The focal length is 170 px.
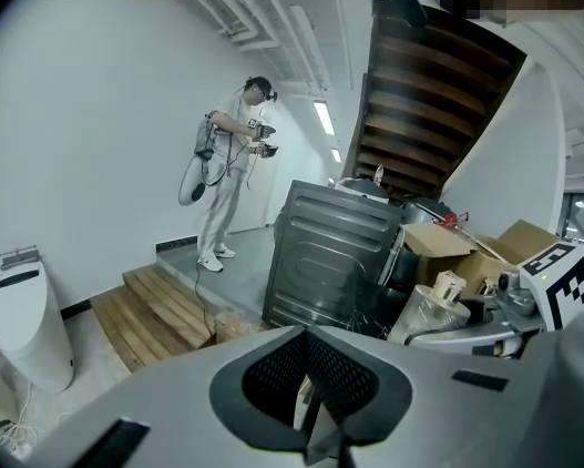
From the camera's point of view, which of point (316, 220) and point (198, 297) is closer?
point (316, 220)

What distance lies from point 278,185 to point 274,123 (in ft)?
3.80

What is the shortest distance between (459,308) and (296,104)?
144.91 inches

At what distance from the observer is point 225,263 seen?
1.59m

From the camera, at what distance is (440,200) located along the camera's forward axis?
1946 millimetres

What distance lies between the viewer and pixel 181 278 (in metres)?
1.26

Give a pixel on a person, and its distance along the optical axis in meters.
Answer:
(228, 169), 1.316 meters

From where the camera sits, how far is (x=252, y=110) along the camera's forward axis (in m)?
1.93

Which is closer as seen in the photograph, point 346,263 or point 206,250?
point 346,263

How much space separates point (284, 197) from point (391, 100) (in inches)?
107.37

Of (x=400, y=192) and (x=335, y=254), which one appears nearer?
(x=335, y=254)

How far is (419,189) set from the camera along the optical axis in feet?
6.55

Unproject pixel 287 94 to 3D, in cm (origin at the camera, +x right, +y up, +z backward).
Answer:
(-12.3, 227.0, -232.2)

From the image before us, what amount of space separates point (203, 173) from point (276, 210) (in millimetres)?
2239

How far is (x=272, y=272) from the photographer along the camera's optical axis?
0.86 meters

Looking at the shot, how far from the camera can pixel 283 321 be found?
888mm

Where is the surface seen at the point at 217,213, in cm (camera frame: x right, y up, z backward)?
(-63.8, 17.8, -139.8)

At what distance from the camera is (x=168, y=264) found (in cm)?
130.6
